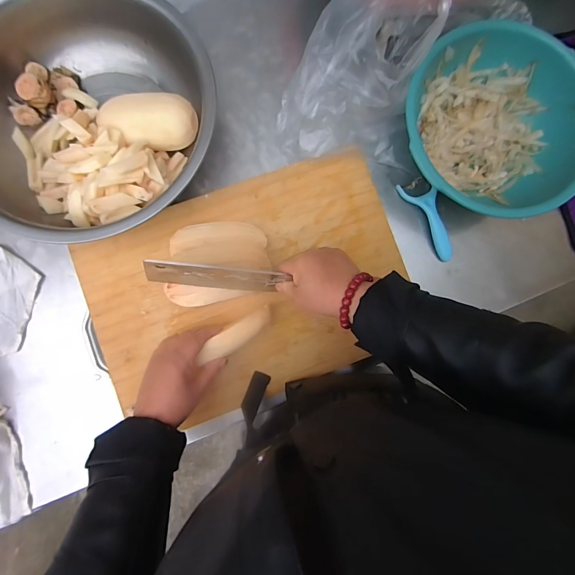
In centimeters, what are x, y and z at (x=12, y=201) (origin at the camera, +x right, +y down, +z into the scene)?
(-38.6, -12.3, 46.5)

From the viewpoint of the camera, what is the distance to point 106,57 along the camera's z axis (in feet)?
1.664

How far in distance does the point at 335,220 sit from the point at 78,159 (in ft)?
1.271

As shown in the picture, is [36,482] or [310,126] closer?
[310,126]

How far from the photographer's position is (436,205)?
1.721 ft

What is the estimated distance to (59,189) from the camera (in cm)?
49.8

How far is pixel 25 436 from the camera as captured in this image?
535 millimetres

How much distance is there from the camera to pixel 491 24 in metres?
0.442

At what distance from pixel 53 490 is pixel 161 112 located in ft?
1.932

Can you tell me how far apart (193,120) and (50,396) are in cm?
47.4

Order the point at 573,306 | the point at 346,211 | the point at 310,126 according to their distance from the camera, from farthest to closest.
1. the point at 573,306
2. the point at 346,211
3. the point at 310,126

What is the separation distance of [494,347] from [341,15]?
422 mm

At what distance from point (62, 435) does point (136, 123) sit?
0.488 metres

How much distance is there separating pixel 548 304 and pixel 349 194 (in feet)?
3.935

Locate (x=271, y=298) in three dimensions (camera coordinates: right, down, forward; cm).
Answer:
(-2.4, 1.4, 51.6)

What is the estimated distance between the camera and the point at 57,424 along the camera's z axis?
542mm

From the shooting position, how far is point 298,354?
0.518 meters

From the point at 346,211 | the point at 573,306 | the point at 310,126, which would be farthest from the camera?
the point at 573,306

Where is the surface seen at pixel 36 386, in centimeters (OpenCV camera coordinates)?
(-38.3, 14.8, 53.6)

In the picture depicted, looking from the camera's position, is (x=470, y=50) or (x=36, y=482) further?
(x=36, y=482)

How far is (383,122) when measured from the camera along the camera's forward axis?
507 mm

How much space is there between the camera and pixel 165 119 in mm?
468

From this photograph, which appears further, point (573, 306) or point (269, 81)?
point (573, 306)
